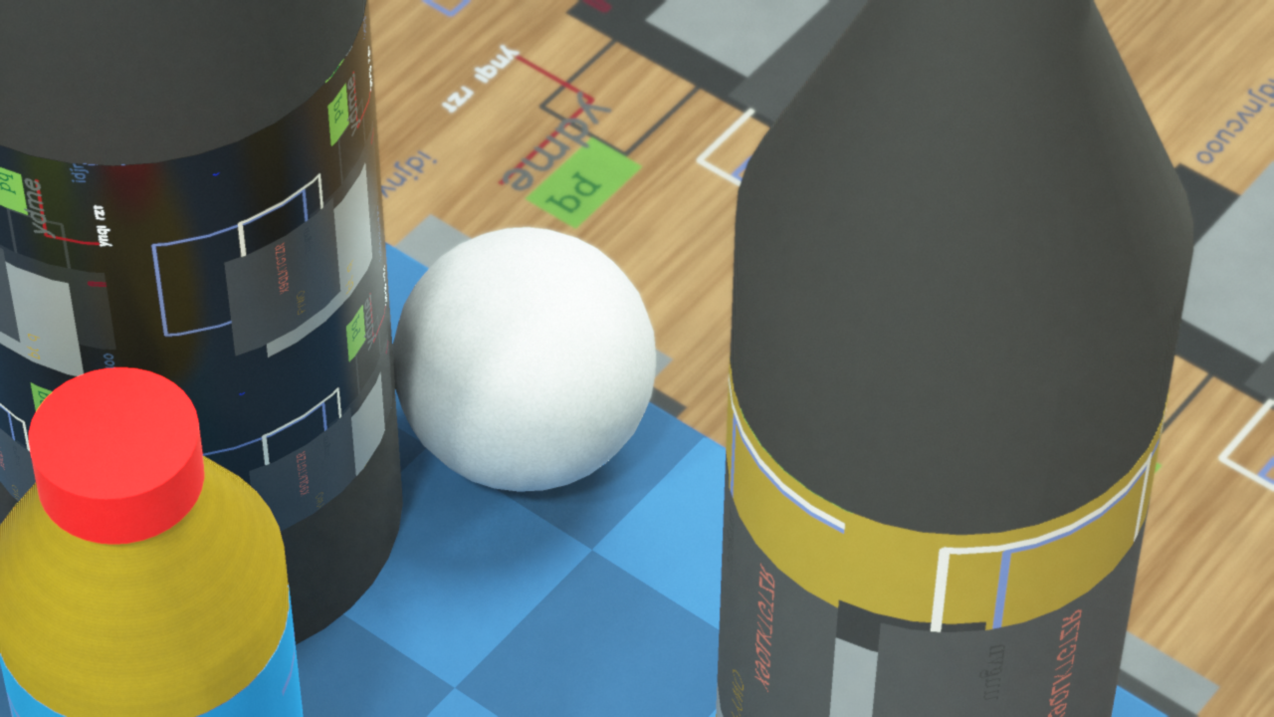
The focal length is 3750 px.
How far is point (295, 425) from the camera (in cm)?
74.2
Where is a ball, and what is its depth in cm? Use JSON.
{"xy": [524, 359], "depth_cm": 77.9}
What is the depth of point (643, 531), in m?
0.814
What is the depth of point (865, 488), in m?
0.621
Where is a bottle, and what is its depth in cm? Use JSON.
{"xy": [140, 567], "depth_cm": 67.0}
